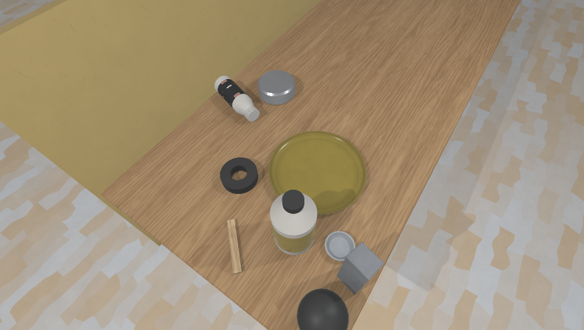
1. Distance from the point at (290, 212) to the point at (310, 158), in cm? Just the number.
21.7
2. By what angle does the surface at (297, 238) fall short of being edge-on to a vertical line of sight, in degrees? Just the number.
1
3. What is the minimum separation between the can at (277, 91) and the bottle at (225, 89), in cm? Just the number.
2.8
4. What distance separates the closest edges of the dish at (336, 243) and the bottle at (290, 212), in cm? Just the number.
1.9
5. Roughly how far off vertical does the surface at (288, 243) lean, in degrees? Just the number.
0
